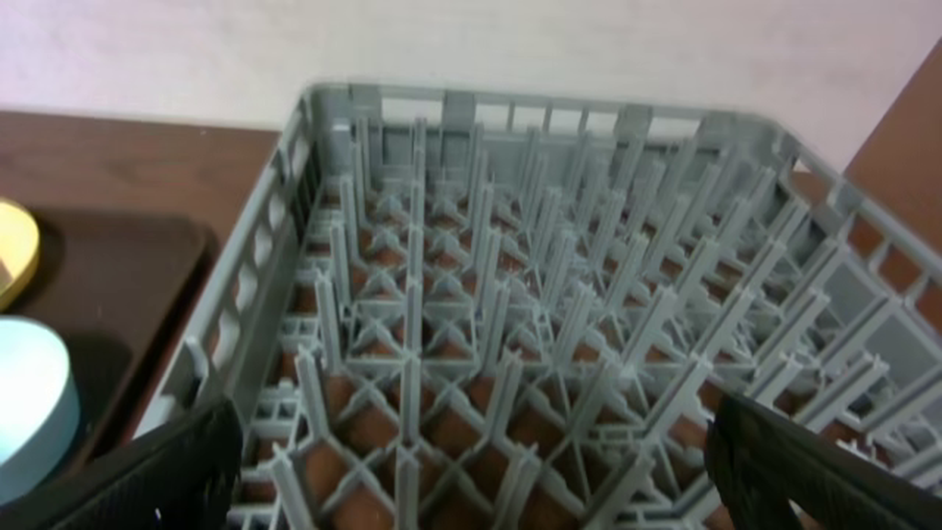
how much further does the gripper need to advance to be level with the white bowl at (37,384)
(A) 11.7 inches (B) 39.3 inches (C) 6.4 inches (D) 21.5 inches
(C) 6.4 inches
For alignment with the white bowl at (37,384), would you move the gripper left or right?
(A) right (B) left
(B) left
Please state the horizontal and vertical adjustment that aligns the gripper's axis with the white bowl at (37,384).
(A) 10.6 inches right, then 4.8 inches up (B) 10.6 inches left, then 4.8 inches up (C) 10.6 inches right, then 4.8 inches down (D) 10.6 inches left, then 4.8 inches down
(D) 10.6 inches left, then 4.8 inches down
